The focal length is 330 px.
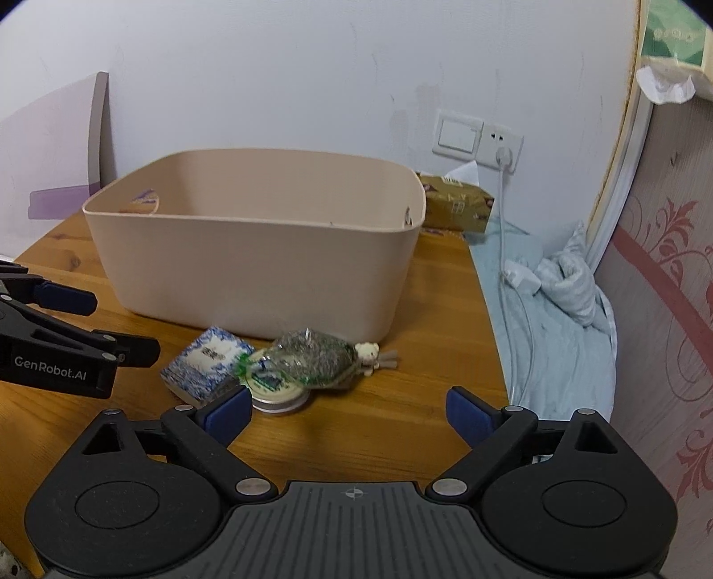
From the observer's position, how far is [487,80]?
0.464 metres

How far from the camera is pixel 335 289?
22.6cm

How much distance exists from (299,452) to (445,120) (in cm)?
59.4

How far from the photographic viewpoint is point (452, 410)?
128 millimetres

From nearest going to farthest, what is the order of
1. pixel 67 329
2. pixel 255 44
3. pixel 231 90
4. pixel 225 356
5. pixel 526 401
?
pixel 67 329 < pixel 225 356 < pixel 526 401 < pixel 255 44 < pixel 231 90

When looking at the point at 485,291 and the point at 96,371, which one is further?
the point at 485,291

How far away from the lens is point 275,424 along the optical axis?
0.221m

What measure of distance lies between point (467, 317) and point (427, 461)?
0.567ft

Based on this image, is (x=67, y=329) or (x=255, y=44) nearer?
(x=67, y=329)

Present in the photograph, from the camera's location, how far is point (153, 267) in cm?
22.4

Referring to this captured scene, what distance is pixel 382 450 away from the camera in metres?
0.215

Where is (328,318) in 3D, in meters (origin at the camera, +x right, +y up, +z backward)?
(-0.018, -0.003, -0.245)

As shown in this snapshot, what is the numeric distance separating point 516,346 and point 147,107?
87.8 cm

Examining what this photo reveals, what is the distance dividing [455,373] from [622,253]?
1.783 feet

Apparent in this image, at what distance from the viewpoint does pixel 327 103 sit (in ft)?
1.774

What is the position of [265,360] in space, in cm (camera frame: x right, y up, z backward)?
(-6.0, -3.2, -22.2)

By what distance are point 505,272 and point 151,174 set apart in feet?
1.667

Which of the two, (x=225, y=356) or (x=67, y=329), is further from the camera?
(x=225, y=356)

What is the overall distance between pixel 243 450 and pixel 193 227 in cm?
15.1

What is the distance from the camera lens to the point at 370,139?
57.8 centimetres

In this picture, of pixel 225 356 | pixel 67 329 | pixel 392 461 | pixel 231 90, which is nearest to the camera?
pixel 67 329

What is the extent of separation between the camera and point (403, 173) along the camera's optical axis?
0.331m

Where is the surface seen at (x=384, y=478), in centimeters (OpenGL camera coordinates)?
(2.1, -10.7, -19.9)
